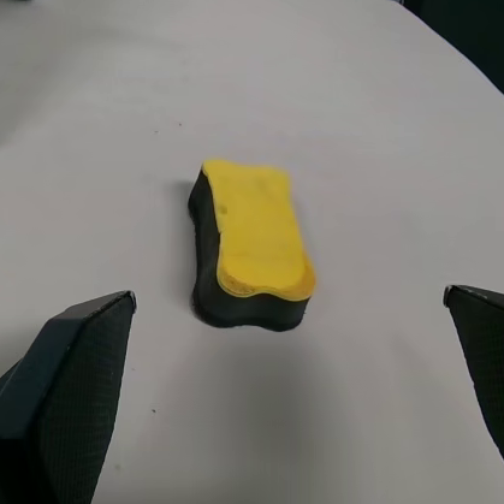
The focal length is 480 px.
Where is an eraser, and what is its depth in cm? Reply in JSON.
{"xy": [255, 278], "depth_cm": 14.0}
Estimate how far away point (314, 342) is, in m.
0.164
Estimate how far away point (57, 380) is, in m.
0.064
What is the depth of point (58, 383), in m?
0.064
